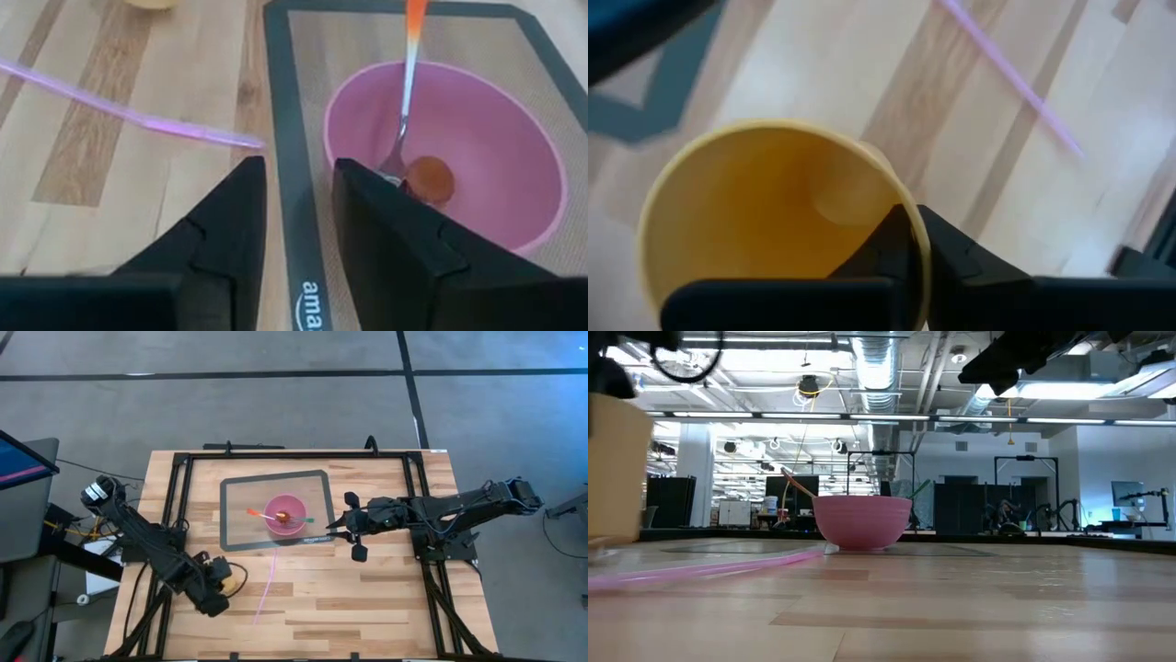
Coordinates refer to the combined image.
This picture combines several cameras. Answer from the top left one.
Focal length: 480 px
Query: In the wrist cam view, is the small orange-brown ball located at (429, 178) up or down from where the gripper points, and by how much, in cm?
Result: down by 12.3
Query: How far ahead of your fingertips is the small orange-brown ball located at (429, 178), counting only the way the gripper faces, in cm? Just the number.
Result: 20.8
Query: What's the approach-axis offset to the orange-handled utensil located at (411, 48) from the fingertips, in cm? Just the number.
Result: 23.9
Query: What lateral correction lines the TCP up with the small orange-brown ball located at (429, 178), in cm?
Result: right by 11.5
